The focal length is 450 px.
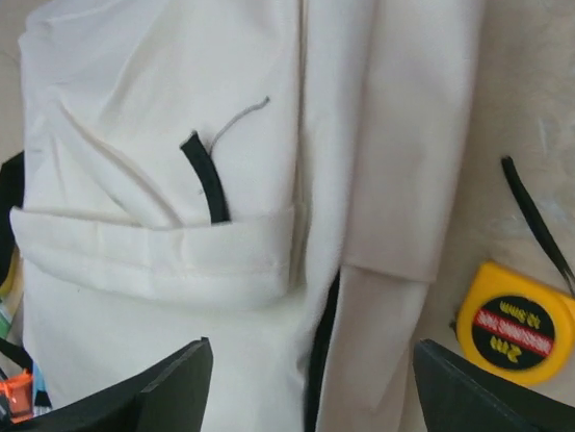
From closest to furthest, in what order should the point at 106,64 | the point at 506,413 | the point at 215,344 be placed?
the point at 506,413 < the point at 215,344 < the point at 106,64

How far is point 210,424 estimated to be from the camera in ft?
0.733

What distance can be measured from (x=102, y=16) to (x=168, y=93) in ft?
0.393

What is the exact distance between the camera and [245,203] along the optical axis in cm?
19.1

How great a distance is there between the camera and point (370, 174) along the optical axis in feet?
0.588

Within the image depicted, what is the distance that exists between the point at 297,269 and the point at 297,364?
3.8 cm

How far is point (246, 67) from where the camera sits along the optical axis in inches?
7.89

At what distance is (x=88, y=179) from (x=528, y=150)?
240 mm

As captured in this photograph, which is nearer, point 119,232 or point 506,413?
point 506,413

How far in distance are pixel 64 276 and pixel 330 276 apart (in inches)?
6.77

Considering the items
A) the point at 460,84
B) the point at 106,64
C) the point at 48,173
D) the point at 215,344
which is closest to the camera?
the point at 460,84

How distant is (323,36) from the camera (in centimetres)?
18.6

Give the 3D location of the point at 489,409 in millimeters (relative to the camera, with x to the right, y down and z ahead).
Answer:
(37, 36, 79)

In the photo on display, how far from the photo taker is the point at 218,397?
0.219 meters

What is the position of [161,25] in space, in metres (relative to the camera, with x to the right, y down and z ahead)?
(-0.061, -0.093, 0.228)

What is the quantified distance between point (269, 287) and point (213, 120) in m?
0.079

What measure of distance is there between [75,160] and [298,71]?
0.152 m

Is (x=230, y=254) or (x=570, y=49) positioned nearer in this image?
(x=230, y=254)

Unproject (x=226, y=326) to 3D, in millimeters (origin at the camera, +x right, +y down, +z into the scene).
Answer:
(-28, 52, 212)

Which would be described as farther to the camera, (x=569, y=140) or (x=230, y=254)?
(x=569, y=140)

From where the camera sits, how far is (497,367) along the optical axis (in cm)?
22.3

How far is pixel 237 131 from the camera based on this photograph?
7.68 inches

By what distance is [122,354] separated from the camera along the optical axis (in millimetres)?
258
